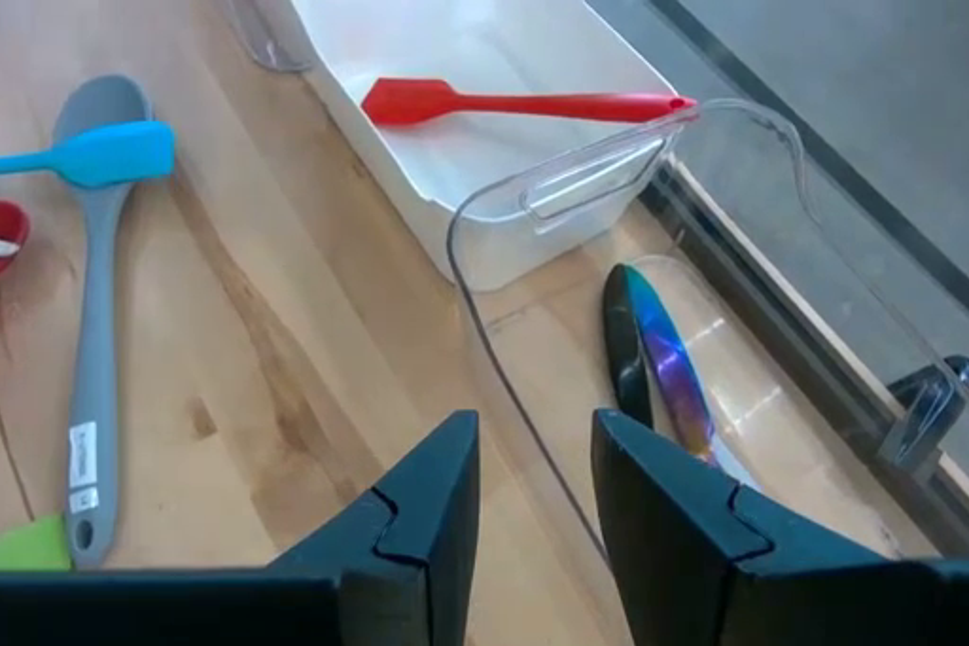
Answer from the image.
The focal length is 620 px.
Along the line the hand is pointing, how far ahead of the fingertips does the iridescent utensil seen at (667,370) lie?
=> 20.1 centimetres along the approach axis.
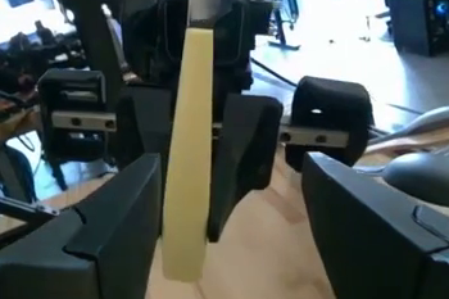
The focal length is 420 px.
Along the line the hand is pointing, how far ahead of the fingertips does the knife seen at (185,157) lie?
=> 3.8 centimetres along the approach axis.
